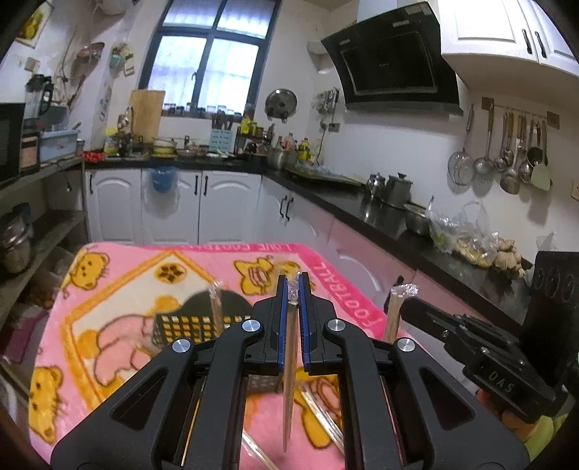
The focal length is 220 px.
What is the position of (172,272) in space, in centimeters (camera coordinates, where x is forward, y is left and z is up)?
(51.8, 30.5, -10.9)

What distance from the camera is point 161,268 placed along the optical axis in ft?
1.70

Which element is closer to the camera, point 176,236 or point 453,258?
point 453,258

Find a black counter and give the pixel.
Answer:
(380, 213)

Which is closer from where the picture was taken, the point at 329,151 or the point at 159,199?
the point at 159,199

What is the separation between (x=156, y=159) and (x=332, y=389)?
1.42 meters

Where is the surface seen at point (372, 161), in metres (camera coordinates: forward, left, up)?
(1.328, -0.539, 0.447)

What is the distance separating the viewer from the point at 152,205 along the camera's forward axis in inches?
49.11

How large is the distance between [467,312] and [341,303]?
0.33 metres

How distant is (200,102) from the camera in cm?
164.0

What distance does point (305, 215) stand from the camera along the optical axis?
1.01 metres

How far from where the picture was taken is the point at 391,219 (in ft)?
2.47

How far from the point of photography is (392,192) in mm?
1024

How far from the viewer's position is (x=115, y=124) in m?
1.29

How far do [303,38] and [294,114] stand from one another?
2.923 ft

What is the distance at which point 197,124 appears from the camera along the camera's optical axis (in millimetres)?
1642

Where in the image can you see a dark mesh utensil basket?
(195,325)

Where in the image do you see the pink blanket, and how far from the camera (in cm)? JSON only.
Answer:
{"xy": [119, 289], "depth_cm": 39.6}

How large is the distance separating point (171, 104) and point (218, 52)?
0.67 metres
